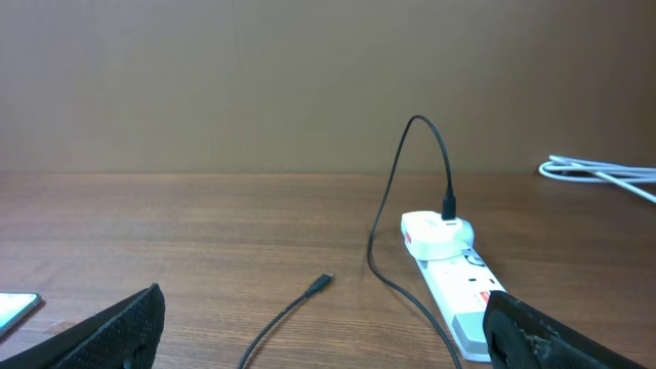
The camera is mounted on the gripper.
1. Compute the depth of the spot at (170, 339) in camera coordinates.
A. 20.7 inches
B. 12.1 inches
B
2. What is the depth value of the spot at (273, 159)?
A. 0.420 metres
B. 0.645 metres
B
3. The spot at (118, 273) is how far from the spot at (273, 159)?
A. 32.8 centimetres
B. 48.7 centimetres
A
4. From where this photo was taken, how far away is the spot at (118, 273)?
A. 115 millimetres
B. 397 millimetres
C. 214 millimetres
B
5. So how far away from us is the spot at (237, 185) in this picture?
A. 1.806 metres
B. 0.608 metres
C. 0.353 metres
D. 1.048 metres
B
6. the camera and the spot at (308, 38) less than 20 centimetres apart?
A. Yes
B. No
B
